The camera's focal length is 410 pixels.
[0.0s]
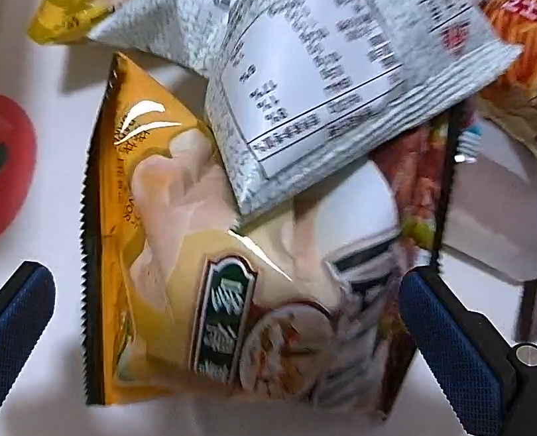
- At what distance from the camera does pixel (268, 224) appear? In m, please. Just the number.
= 0.10
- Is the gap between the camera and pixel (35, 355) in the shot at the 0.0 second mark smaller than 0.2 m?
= yes
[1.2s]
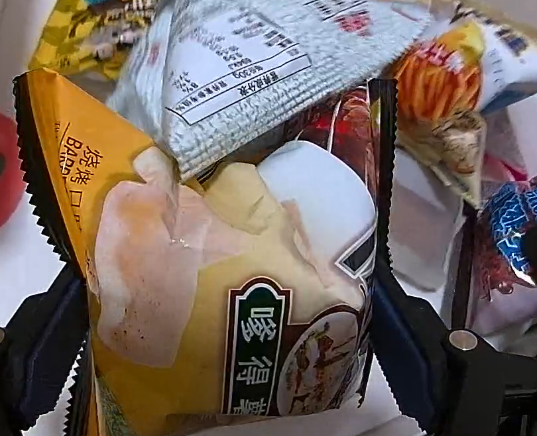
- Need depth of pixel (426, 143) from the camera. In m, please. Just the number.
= 0.21
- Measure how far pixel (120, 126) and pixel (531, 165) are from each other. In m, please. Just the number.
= 0.31
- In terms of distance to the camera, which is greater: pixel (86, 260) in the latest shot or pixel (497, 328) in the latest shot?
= pixel (497, 328) in the latest shot
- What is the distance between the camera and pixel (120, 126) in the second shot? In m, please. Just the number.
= 0.09
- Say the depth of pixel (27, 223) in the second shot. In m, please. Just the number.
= 0.18
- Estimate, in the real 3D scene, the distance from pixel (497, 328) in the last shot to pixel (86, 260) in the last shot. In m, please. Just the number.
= 0.21
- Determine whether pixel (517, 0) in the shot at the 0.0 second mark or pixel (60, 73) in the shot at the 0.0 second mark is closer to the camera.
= pixel (517, 0) in the shot at the 0.0 second mark
